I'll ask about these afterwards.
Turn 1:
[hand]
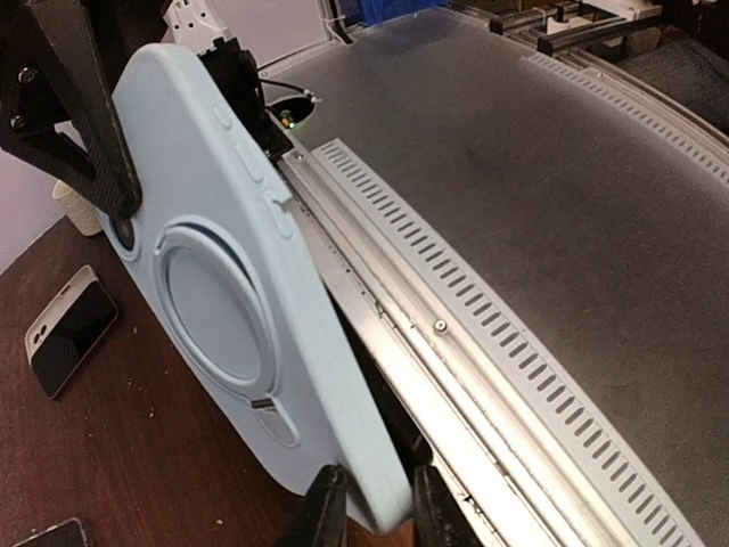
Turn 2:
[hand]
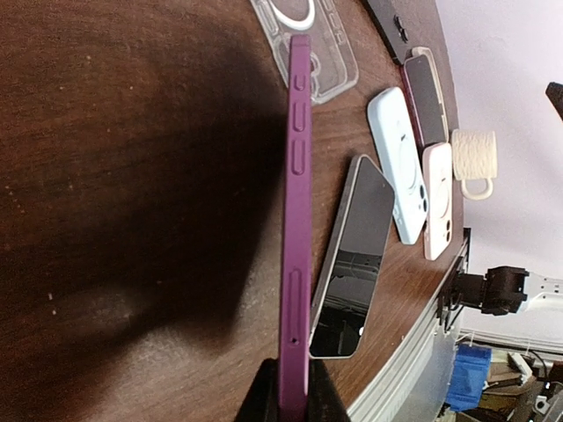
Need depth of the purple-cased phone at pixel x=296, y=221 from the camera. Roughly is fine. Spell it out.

eight centimetres

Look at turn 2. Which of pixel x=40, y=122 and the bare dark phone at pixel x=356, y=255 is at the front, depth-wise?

pixel x=40, y=122

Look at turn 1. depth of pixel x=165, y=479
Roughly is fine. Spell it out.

twenty-seven centimetres

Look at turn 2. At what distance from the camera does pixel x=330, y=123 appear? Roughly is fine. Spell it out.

nineteen centimetres

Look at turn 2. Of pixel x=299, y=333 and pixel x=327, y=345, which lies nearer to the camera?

pixel x=299, y=333

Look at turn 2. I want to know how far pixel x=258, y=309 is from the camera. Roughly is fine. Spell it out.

fifteen centimetres

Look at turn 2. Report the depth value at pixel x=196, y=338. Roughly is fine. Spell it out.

twelve centimetres

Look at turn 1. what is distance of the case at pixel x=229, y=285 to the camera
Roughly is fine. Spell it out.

nine centimetres

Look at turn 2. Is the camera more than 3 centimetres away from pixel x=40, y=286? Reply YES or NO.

YES

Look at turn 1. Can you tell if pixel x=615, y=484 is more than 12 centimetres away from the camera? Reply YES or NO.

YES

